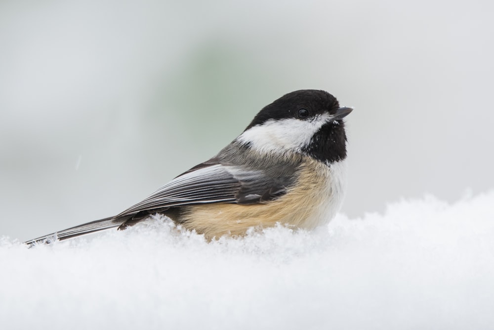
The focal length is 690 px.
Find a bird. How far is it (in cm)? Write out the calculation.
Location: (254, 176)
Opposite edges: (27, 243), (346, 139)
Size in the image = √((346 − 27)² + (243 − 139)²) = 336 px
Real size ≈ 11.9 cm
Depth = focal length × real size ÷ size in the image = 690 × 11.9 ÷ 336 = 24.4 cm
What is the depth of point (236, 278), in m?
0.180
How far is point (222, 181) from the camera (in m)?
0.246
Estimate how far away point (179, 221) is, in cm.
24.1
